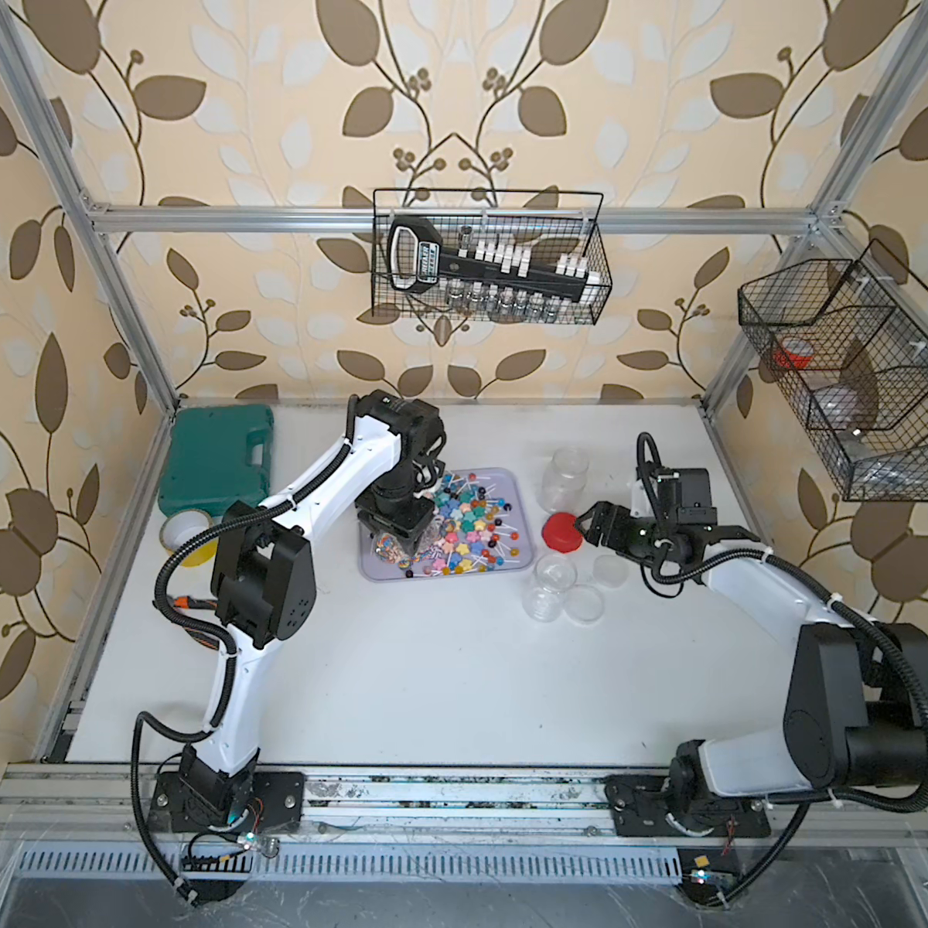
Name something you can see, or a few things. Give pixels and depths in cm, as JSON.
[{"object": "clear candy jar", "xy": [564, 479], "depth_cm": 97.5}, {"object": "clear plastic jar lid", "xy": [583, 602], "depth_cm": 95.0}, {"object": "clear jar colourful candies", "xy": [555, 574], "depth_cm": 86.1}, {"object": "black socket set rail", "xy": [417, 254], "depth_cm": 86.7}]
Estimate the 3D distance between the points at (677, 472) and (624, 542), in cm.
14.1
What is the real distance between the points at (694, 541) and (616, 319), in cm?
58.1
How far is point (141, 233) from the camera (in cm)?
96.7
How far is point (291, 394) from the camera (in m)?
1.24
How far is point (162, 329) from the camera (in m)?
1.13
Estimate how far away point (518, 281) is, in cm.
84.8
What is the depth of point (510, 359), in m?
1.17
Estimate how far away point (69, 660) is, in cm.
92.8
